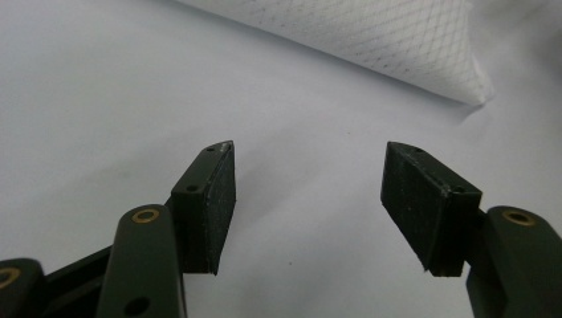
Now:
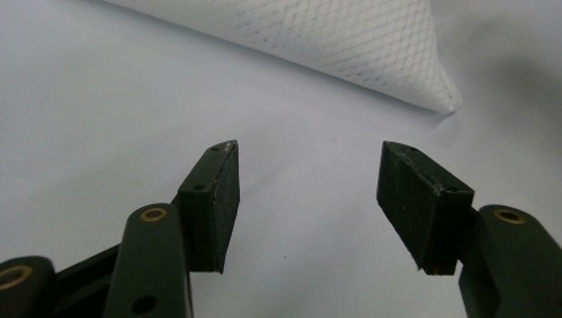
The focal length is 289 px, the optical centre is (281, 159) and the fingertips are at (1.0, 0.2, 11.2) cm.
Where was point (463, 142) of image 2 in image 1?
[493, 137]
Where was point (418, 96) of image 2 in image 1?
[445, 85]
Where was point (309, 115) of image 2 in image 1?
[322, 105]
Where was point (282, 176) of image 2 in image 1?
[290, 172]
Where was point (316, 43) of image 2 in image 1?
[330, 22]
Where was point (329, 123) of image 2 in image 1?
[344, 114]
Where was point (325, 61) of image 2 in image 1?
[340, 44]
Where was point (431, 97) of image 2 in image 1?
[460, 86]
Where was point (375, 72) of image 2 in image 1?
[397, 56]
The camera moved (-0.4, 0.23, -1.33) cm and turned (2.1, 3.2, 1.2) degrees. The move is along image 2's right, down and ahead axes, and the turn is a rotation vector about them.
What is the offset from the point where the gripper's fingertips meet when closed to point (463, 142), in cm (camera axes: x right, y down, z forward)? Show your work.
Match in image 1: (493, 137)
Lens distortion: small
With the camera's turn undone = (493, 137) rotated by (-2.1, -3.2, -1.2) degrees = (468, 144)
Parallax in x = 468 - 463 = 5 px, too small to triangulate
Depth ≈ 21.3 cm
Right of the camera ≈ 13.6 cm
Down from the camera ≈ -1.3 cm
From the fingertips = (right, down, depth) - fingertips = (13.6, -1.3, 21.3) - (1.0, 0.2, 11.2) = (12.6, -1.5, 10.1) cm
Between the fingers? no
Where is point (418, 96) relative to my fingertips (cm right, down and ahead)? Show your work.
Match in image 1: (445, 85)
Lens distortion: small
With the camera's turn undone = (445, 85) rotated by (-2.1, -3.2, -1.2) degrees = (422, 95)
Parallax in x = 422 - 418 = 4 px, too small to triangulate
Depth ≈ 19.7 cm
Right of the camera = (x - centre x) · depth / focal length = (418 - 281) · 19.7 / 289 = 9.3 cm
Down from the camera = (y - centre y) · depth / focal length = (96 - 159) · 19.7 / 289 = -4.3 cm
From the fingertips = (right, down, depth) - fingertips = (9.3, -4.3, 19.7) - (1.0, 0.2, 11.2) = (8.3, -4.5, 8.5) cm
Between the fingers? no
